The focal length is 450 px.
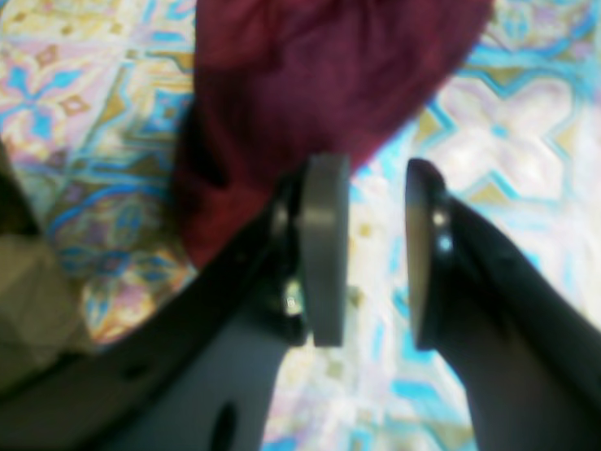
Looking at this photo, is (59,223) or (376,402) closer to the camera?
(376,402)

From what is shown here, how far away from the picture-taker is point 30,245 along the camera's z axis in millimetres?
1187

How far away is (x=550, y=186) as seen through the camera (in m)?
0.198

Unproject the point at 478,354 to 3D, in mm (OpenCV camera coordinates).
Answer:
(33, 24, 79)

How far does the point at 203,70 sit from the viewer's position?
25.2 centimetres

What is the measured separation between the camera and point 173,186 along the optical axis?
0.794ft

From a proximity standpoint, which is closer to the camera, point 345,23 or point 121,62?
point 345,23

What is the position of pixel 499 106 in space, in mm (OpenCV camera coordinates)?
(103, -62, 216)

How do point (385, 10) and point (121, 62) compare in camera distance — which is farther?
point (121, 62)

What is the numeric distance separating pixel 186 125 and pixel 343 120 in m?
0.087

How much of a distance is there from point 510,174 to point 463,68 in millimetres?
65

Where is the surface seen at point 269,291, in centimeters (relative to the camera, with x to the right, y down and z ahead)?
(-0.5, 1.3, 8.8)

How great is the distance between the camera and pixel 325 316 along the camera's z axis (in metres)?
0.097

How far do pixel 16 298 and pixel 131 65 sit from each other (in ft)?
3.510

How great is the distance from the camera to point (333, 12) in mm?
241

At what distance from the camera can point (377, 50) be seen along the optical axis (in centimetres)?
23.4

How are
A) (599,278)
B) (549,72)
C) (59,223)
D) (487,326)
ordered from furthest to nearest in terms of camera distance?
1. (59,223)
2. (549,72)
3. (599,278)
4. (487,326)

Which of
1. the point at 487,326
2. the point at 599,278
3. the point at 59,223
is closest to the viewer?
the point at 487,326

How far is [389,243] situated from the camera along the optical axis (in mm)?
212

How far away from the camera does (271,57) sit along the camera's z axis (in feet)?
0.786

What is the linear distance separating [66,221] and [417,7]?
0.725 ft

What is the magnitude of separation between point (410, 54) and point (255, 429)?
0.671ft

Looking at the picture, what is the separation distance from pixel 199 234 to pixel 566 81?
0.663 ft
